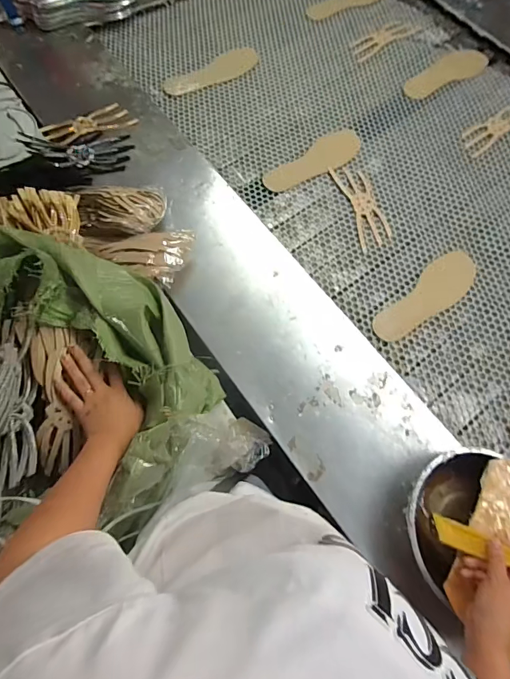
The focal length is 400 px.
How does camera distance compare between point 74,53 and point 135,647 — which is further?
point 74,53

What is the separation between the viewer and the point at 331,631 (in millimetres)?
215

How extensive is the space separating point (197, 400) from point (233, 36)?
38.68 inches

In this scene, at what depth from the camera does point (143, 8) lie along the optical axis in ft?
3.167

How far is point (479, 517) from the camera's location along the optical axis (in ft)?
1.927

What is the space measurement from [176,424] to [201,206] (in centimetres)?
45.8

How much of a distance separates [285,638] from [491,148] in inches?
41.45

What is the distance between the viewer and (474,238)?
32.61 inches

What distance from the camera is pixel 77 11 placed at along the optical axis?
0.924 m

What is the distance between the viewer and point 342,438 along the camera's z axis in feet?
2.223

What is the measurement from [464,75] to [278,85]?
1.563ft

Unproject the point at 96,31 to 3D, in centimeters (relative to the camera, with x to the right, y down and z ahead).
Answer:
(-41.8, -81.5, 96.9)

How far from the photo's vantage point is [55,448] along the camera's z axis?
2.001 feet

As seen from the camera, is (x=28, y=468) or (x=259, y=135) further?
(x=259, y=135)

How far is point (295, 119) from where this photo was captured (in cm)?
91.3

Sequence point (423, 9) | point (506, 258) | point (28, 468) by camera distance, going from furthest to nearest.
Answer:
1. point (423, 9)
2. point (506, 258)
3. point (28, 468)

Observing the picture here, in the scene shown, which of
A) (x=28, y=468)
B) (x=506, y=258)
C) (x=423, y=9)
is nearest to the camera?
(x=28, y=468)

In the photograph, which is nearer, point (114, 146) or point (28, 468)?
point (28, 468)

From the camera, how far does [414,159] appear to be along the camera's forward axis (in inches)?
34.81

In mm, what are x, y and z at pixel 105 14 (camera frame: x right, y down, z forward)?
(-391, -854, 957)

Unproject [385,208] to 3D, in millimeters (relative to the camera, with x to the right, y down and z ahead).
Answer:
(284, -287, 837)

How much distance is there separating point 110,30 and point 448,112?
0.902 metres

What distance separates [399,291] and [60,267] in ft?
2.021
